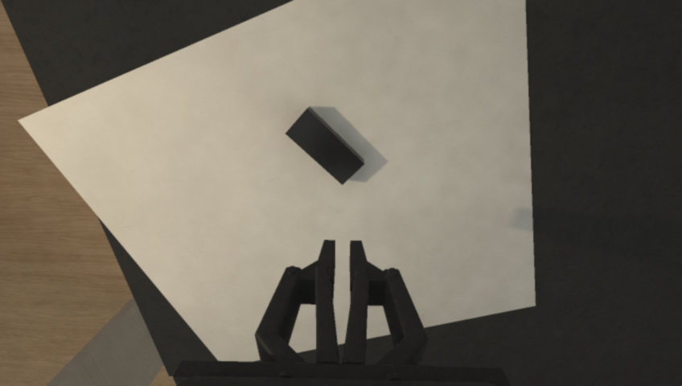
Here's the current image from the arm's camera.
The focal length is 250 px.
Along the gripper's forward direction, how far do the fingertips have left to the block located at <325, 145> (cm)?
about 8 cm

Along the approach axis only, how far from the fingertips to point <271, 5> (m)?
about 0.10 m

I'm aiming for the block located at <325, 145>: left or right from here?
left

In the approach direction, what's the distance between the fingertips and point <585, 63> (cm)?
about 9 cm

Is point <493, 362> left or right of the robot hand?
right

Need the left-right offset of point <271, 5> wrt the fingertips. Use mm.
left: 52 mm

